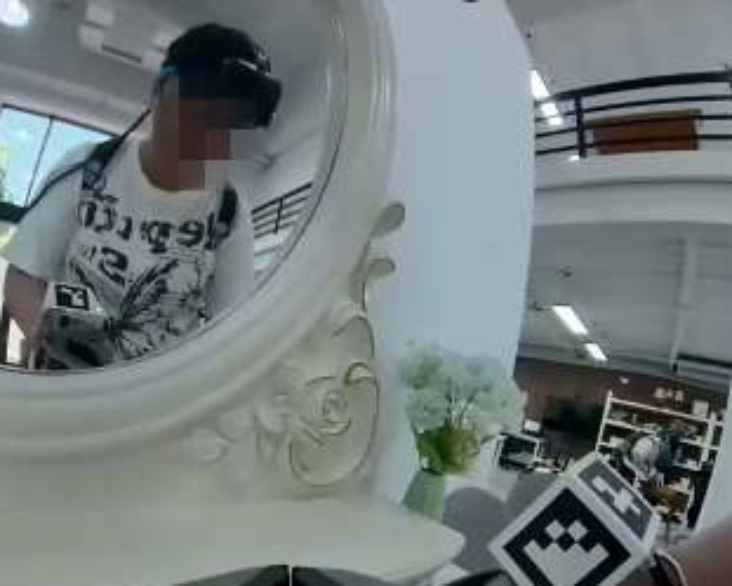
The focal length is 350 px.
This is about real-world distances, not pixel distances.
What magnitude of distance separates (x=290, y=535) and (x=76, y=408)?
0.188 m

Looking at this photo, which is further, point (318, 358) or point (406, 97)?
point (406, 97)

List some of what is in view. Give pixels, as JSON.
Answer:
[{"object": "oval mirror", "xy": [90, 102]}]

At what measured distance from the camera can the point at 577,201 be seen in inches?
103.15

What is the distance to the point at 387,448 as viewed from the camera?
1.352ft

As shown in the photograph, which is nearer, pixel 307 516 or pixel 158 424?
pixel 158 424

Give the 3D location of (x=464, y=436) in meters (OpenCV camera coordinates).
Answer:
(0.116, 0.155, 0.378)

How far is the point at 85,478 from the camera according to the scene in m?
0.169

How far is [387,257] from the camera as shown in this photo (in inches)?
14.87

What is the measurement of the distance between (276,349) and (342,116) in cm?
25.3

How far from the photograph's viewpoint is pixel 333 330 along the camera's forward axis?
329 mm

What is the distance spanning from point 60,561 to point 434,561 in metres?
0.277

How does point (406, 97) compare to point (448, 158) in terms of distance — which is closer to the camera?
point (406, 97)

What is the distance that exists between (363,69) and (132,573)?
0.486 m

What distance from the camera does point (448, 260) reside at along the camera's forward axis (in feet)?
1.864

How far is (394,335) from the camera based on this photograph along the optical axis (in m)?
0.443

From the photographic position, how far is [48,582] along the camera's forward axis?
9.5 cm

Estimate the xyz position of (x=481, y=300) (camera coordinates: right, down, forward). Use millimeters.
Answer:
(214, 8, 675)
